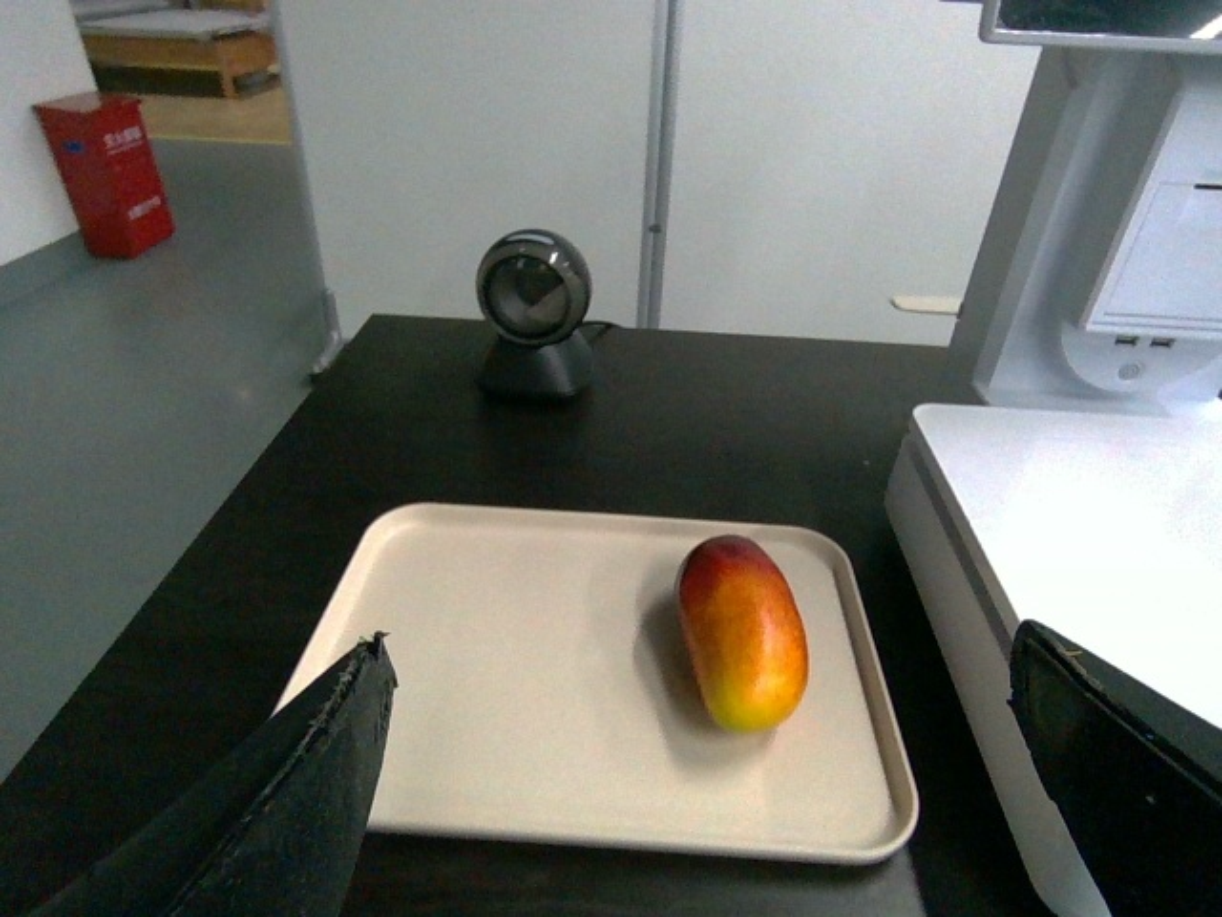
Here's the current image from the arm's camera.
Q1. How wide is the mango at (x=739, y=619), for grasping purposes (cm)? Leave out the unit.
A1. 5.7

